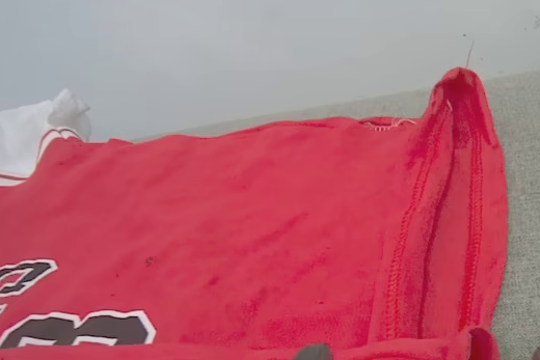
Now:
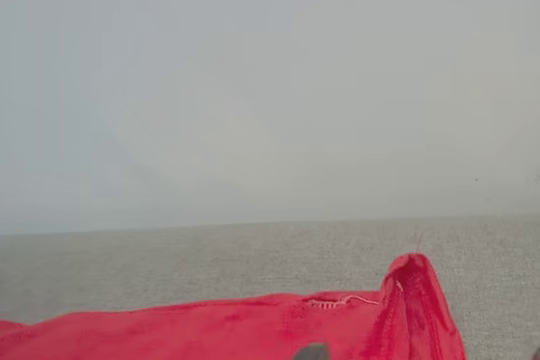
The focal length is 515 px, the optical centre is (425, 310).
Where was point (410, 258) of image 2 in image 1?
moved
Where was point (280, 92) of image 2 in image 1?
out of view
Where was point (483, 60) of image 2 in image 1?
out of view
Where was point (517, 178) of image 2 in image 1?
[512, 28]
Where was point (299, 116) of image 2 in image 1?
out of view
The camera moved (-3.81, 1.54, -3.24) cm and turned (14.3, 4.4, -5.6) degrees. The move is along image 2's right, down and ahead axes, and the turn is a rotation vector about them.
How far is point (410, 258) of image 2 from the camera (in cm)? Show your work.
Same point in image 1: it moved, so can't triangulate
Depth ≈ 27.1 cm
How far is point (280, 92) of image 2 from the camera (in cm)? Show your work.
Same point in image 1: out of view, so can't triangulate
Depth ≈ 48.6 cm
